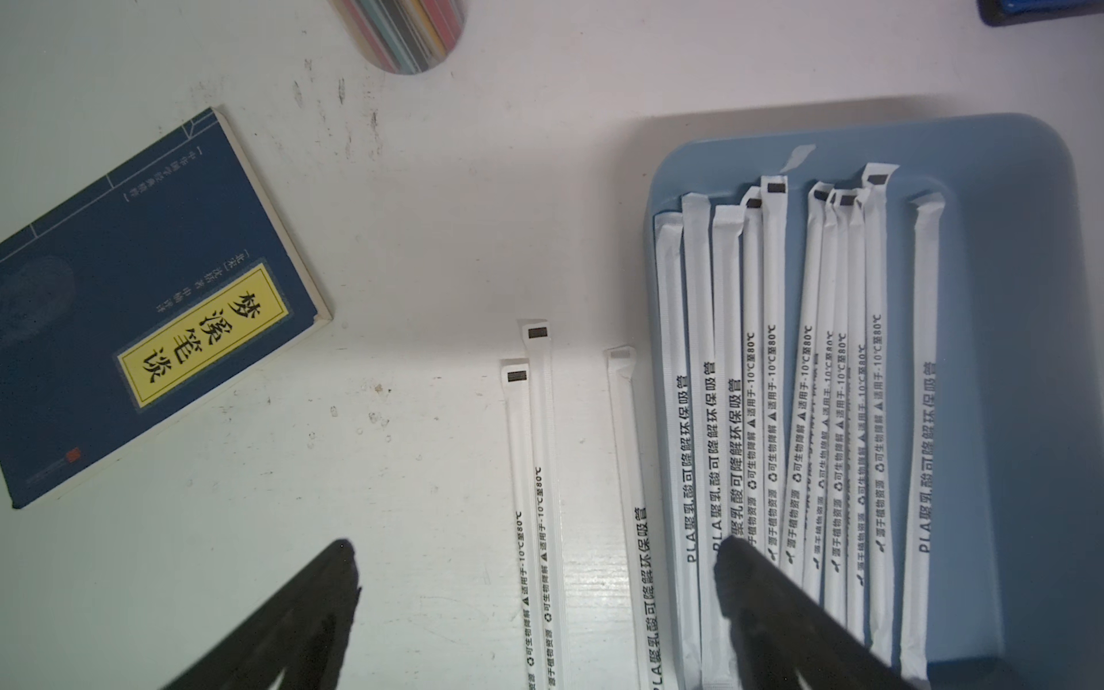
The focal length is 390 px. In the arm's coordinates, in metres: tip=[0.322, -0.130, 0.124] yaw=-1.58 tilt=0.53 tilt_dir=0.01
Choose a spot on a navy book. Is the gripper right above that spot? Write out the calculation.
Navy book: at (137, 311)
Spot straight below the gripper: (548, 454)
Gap right in the image: about -0.221 m
Gap up in the image: about 0.073 m
Image right, in the arm's axes = (cos(yaw), sin(yaw)) = (cos(-1.58), sin(-1.58)) = (-0.009, -1.000)
Image up, in the arm's axes = (-sin(yaw), cos(yaw)) = (1.000, -0.009)
Move = gap right * image right + gap up * image up = -0.221 * (-0.009, -1.000) + 0.073 * (1.000, -0.009) = (0.075, 0.220) m
Target = tip + move = (0.322, -0.130) + (0.075, 0.220) = (0.397, 0.090) m
Distance to move = sqrt(0.075^2 + 0.220^2) = 0.232 m
Lined up (within 0.02 m)? 0.232 >= 0.02, so no
